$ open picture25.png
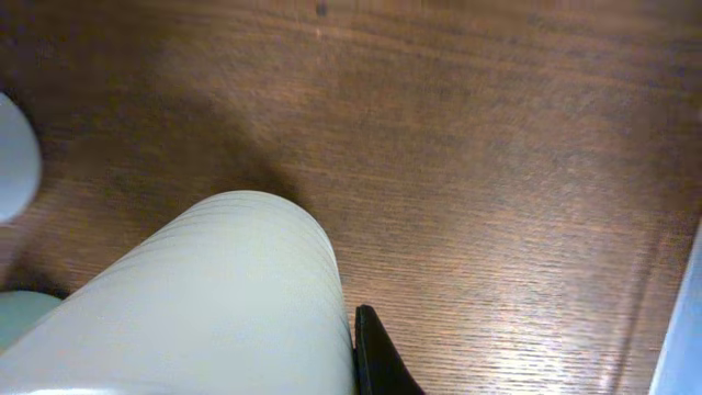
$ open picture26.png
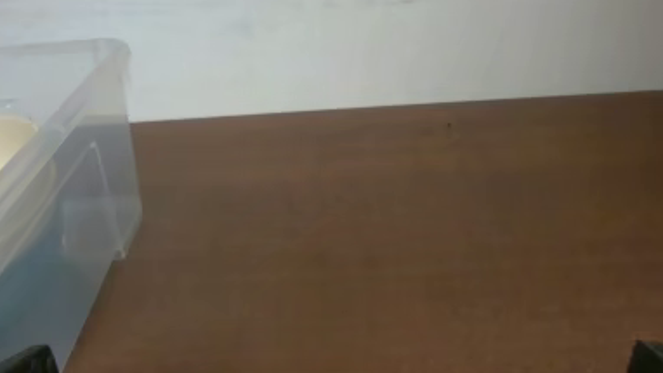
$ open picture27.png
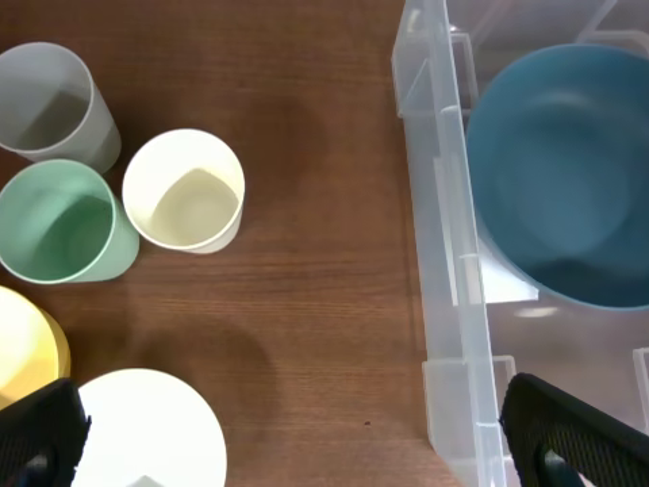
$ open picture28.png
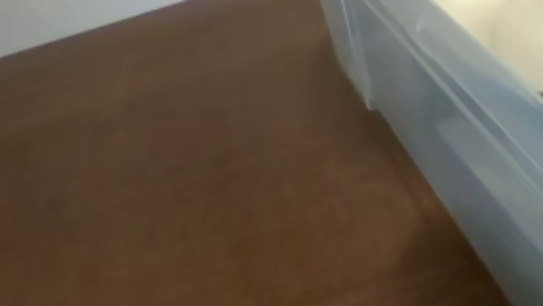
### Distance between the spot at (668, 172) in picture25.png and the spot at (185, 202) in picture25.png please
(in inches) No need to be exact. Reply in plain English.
The estimated distance from the spot at (185, 202) in picture25.png to the spot at (668, 172) in picture25.png is 7 in.

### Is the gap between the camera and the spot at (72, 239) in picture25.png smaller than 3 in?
no

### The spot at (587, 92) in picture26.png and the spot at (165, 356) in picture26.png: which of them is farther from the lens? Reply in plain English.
Comparing the spot at (165, 356) in picture26.png and the spot at (587, 92) in picture26.png, the more distant object is the spot at (587, 92) in picture26.png.

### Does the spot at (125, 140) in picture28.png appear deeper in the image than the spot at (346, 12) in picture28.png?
yes

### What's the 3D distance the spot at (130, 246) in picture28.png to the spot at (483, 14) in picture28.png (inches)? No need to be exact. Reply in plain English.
A string stretched from the spot at (130, 246) in picture28.png to the spot at (483, 14) in picture28.png would measure 10 in.

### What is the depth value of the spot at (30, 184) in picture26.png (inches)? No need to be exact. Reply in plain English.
The z-distance from the camera to the spot at (30, 184) in picture26.png is 10 in.

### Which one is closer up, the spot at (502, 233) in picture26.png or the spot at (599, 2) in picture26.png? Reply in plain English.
Between the spot at (502, 233) in picture26.png and the spot at (599, 2) in picture26.png, the one that comes first in depth is the spot at (502, 233) in picture26.png.

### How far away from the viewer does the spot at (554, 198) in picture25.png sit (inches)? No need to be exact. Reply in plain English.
The spot at (554, 198) in picture25.png sits 5 in from the camera.

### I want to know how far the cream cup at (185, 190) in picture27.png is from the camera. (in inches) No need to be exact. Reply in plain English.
From where the picture was taken, the cream cup at (185, 190) in picture27.png is about 14 in away.

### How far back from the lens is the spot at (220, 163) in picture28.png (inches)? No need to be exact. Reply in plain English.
Seen from the camera, the spot at (220, 163) in picture28.png lies at a depth of 15 in.

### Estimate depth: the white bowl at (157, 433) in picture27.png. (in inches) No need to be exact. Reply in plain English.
The white bowl at (157, 433) in picture27.png sits 12 in from the camera.

